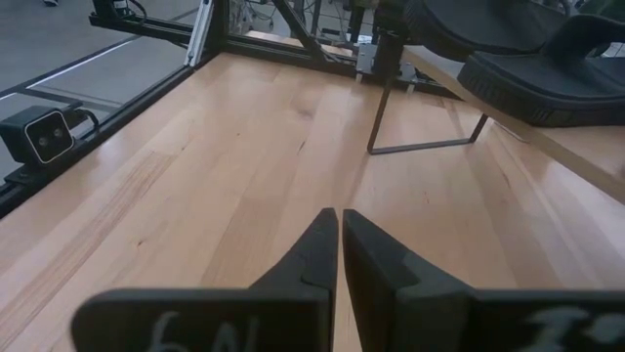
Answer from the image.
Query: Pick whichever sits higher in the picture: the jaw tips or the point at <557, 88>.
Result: In the picture, the point at <557, 88> appears higher than the jaw tips.
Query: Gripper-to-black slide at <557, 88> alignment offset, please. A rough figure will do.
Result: Adjust 157 millimeters right and 36 millimeters up.
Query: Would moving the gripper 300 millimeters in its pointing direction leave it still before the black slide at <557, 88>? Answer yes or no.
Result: no
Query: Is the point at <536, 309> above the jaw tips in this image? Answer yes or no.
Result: No.
